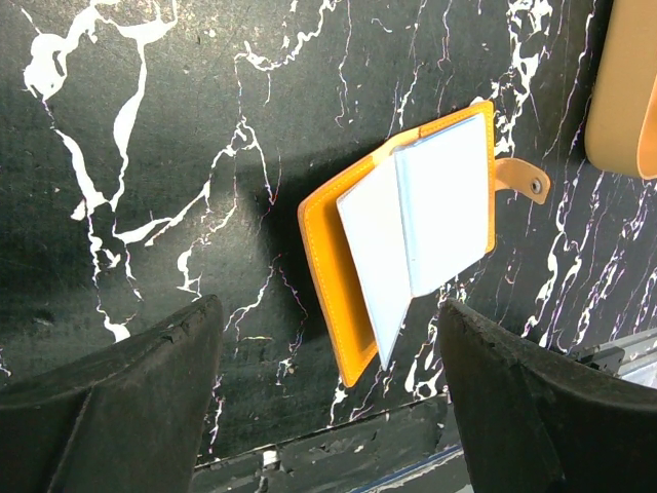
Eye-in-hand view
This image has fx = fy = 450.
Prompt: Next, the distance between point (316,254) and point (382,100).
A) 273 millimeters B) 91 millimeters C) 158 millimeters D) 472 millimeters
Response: B)

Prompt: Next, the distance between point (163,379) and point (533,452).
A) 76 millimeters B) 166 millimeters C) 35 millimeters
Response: A)

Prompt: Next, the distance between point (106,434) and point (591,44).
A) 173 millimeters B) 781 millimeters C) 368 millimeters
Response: C)

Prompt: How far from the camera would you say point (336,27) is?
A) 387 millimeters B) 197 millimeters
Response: B)

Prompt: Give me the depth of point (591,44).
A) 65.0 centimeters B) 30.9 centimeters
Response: B)

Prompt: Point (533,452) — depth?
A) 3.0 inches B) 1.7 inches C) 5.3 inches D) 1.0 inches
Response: A)

